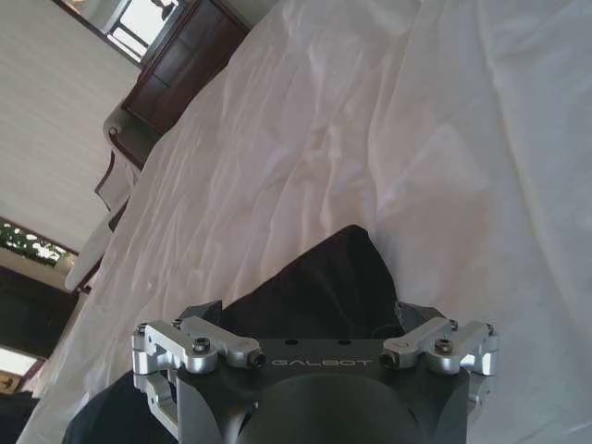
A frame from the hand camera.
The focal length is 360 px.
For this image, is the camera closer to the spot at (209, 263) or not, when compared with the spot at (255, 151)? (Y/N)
Y

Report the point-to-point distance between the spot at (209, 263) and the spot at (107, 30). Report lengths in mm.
Best guess: 3319 millimetres.

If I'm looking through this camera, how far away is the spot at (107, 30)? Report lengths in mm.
3001 millimetres from the camera.

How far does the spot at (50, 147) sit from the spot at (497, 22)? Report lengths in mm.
~4163 millimetres

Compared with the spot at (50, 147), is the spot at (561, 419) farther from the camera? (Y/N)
N

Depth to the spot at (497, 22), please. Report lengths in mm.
Maybe 310 millimetres.

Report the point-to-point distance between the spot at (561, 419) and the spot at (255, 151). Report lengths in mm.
They're about 536 millimetres apart.

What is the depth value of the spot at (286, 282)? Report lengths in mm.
Approximately 338 millimetres.

